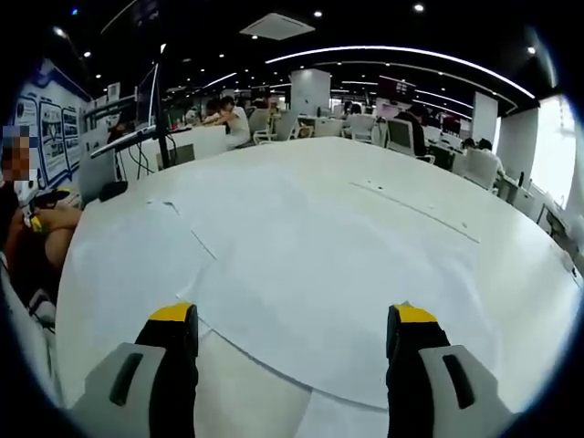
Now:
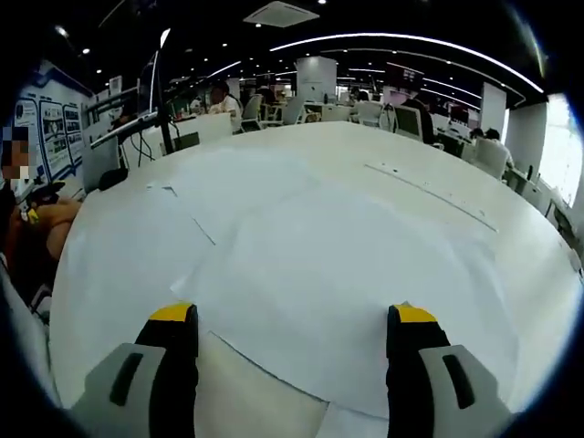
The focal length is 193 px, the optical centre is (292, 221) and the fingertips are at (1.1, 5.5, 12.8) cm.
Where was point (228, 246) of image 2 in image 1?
[227, 260]
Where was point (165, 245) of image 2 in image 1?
[168, 257]
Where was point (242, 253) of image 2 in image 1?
[238, 266]
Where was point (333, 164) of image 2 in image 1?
[322, 183]
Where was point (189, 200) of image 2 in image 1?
[188, 215]
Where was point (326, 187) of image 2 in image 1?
[317, 205]
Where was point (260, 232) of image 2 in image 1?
[255, 247]
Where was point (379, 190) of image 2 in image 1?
[364, 208]
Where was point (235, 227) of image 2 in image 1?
[233, 243]
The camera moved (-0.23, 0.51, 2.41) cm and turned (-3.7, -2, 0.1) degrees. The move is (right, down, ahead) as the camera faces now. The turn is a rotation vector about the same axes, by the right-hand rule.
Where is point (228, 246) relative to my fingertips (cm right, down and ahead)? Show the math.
In image 1: (227, 260)
Lens distortion: small
Corrected for the turn = (227, 260) rotated by (3.7, 2, -0.1) degrees = (235, 247)
Parallax in x = 235 - 228 = 7 px, too small to triangulate
Depth by eye ~ 16.7 cm
Right of the camera ~ -5.8 cm
Down from the camera ~ 2.3 cm
From the fingertips = (right, down, depth) - fingertips = (-5.8, 2.3, 16.7) - (1.1, 5.5, 12.8) = (-6.9, -3.2, 3.9) cm
Between the fingers? no
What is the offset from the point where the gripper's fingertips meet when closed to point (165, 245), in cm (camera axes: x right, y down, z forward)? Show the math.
In image 1: (168, 257)
Lens distortion: significant, but it mostly cancels in the depth
Corrected for the turn = (168, 257) rotated by (3.7, 2, -0.1) degrees = (179, 244)
Parallax in x = 179 - 165 = 14 px
Pixels from centre = 179 - 292 = -113 px
Depth = (focal length * move right - pixels from centre * move ahead) / parallax = (193 * (-0.23) - (-113) * 2.41) / 14 = (-44.39 - (-272.33)) / 14 = 227.94 / 14 = 16.3 cm
Right of the camera ~ -12.8 cm
Down from the camera ~ 2.4 cm
From the fingertips = (right, down, depth) - fingertips = (-12.8, 2.4, 16.3) - (1.1, 5.5, 12.8) = (-13.9, -3.1, 3.5) cm
Between the fingers? no
